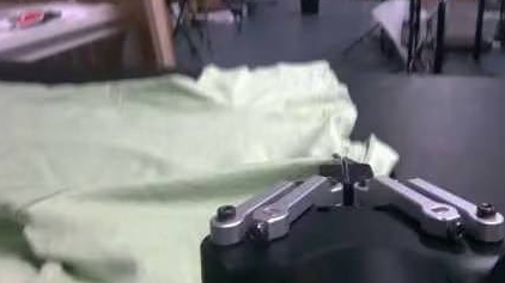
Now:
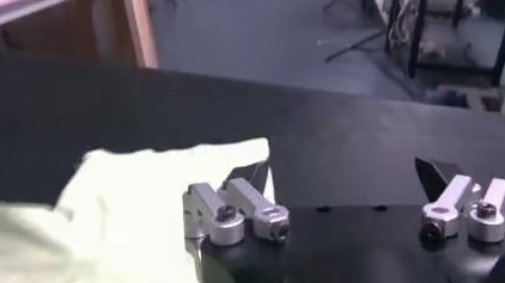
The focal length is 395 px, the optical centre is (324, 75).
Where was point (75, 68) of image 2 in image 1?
[106, 69]
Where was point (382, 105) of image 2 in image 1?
[400, 78]
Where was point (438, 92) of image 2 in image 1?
hidden
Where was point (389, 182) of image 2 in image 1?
[410, 129]
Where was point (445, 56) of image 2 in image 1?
hidden
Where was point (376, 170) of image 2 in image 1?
[396, 122]
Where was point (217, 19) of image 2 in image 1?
hidden
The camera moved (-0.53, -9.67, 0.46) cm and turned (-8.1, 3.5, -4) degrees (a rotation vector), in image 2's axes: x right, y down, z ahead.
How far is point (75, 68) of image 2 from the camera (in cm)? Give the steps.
Same point in image 1: (106, 69)
Lens distortion: small
With the camera's turn undone = (106, 69) rotated by (8.1, -3.5, 4) degrees = (73, -6)
Disparity in y = -6 - 68 = -74 px
Pixels from centre = -6 - 75 = -81 px
Depth = (focal length * move down - pixels from centre * move ahead) / disparity = (395 * (-9.67) - (-81) * 0.46) / (-74) = (-3819.65 - (-37.26)) / (-74) = -3782.39 / (-74) = 51.1 cm
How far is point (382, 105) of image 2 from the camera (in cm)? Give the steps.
Same point in image 1: (400, 78)
Lens distortion: small
With the camera's turn undone = (400, 78) rotated by (8.1, -3.5, 4) degrees = (377, 27)
Disparity in y = 27 - 105 = -78 px
Pixels from centre = 27 - 75 = -48 px
Depth = (focal length * move down - pixels from centre * move ahead) / disparity = (395 * (-9.67) - (-48) * 0.46) / (-78) = (-3819.65 - (-22.08)) / (-78) = -3797.57 / (-78) = 48.7 cm
